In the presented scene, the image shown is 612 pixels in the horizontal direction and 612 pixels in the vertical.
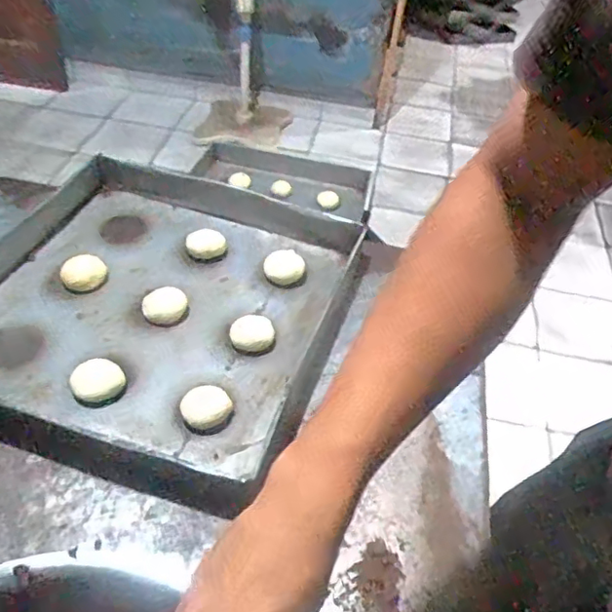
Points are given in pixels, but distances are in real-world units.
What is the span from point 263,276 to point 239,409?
0.225 metres

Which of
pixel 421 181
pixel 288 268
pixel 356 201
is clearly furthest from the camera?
pixel 421 181

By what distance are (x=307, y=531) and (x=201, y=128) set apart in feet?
7.509

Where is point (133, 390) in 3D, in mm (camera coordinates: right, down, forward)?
(-206, 100, 706)

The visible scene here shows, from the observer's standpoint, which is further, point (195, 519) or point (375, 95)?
point (375, 95)

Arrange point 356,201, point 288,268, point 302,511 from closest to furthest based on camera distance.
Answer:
1. point 302,511
2. point 288,268
3. point 356,201

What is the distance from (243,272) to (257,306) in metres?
0.072

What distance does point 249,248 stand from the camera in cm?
89.7

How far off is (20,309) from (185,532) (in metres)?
0.386

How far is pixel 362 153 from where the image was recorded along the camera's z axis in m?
2.724

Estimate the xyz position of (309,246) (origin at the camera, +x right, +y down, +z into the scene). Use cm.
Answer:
(0.5, -9.2, 91.1)

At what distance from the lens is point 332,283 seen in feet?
2.799

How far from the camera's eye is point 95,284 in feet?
2.680

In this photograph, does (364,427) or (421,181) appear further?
(421,181)

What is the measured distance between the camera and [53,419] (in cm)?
64.0

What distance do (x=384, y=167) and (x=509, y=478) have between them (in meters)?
1.368

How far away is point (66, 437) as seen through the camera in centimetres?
62.1

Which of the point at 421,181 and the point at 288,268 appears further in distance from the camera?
the point at 421,181

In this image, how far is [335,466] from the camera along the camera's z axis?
353 millimetres

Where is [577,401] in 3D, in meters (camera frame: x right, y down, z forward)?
(0.732, 0.256, 1.599)

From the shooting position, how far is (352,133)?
2596 millimetres

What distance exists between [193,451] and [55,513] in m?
0.149

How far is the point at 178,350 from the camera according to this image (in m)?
0.761
